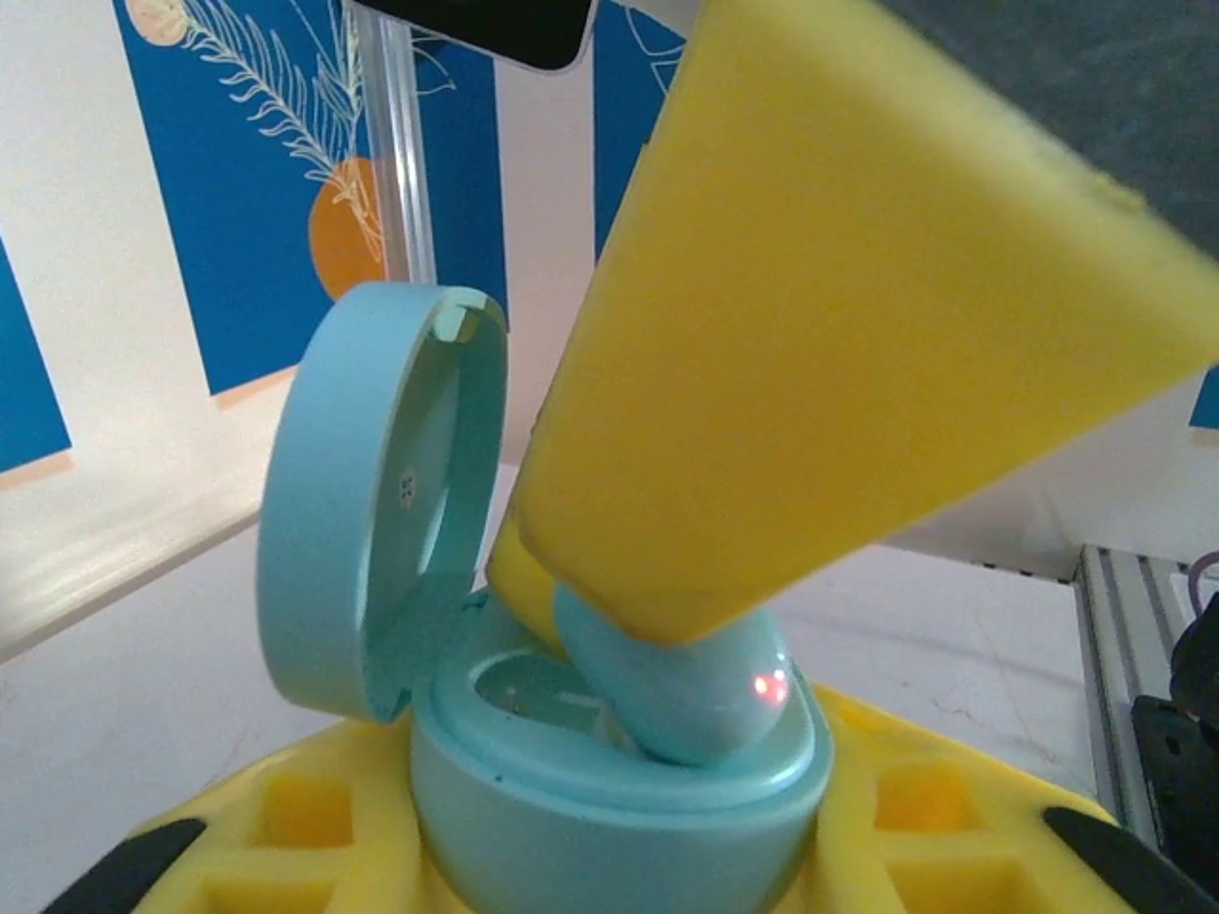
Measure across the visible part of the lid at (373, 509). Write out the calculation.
Physical span ~ 3.7 cm
Edge pixels: (333, 713), (419, 287)
Span in pixels = sqrt((419 - 333)**2 + (713 - 287)**2) = 435 px
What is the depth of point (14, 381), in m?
0.535
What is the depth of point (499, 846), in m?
0.057
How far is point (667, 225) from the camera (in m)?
0.042
